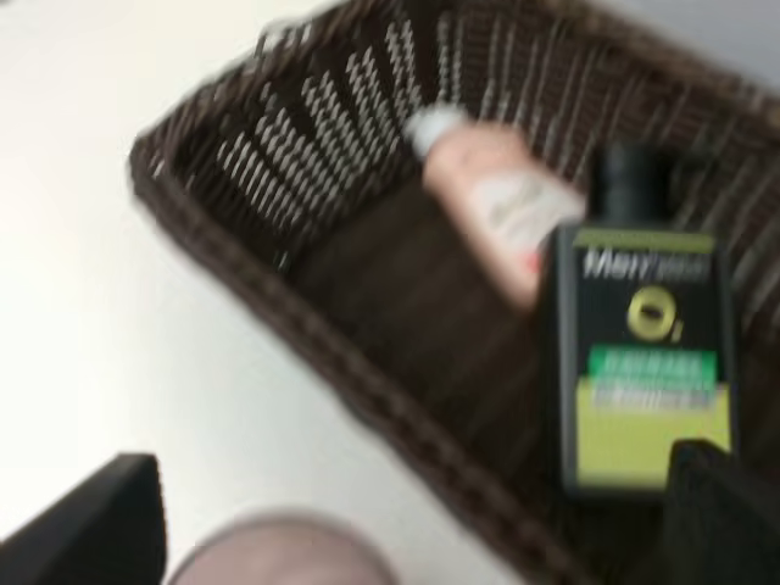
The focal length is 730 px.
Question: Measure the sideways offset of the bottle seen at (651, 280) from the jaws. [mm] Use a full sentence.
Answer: The horizontal offset in the image from the tool tip to the bottle seen at (651, 280) is 91 mm to the right.

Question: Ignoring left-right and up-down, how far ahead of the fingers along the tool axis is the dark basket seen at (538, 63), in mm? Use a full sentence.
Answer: Projected onto the approach axis, the distance from the fingertips to the dark basket comes to 256 mm.

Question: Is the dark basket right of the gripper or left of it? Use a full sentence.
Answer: To bring the tool in line with the dark basket, nudge it right.

